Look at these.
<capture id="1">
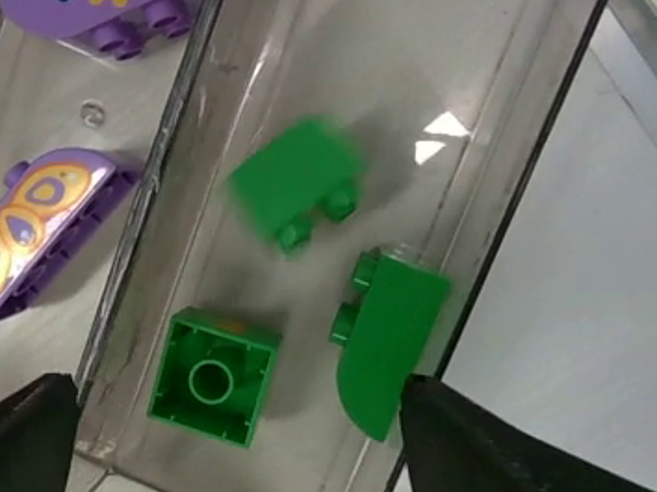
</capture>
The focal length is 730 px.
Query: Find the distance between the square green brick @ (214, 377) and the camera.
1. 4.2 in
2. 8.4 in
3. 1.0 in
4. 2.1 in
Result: 2.
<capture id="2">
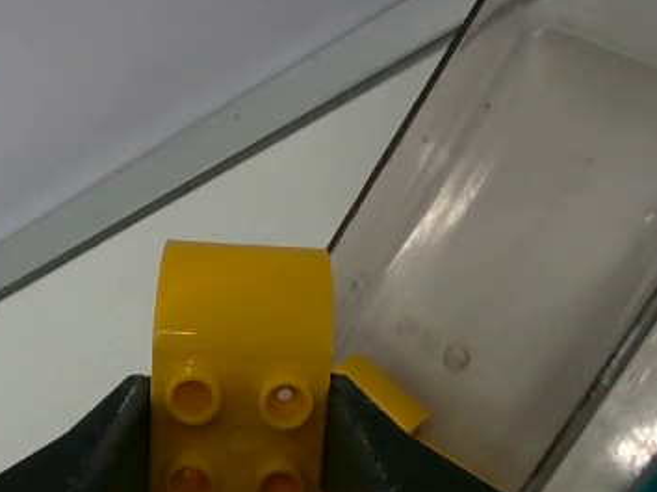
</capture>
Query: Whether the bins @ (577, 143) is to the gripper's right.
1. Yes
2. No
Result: 1.
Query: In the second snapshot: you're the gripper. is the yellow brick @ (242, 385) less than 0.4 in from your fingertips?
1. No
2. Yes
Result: 1.
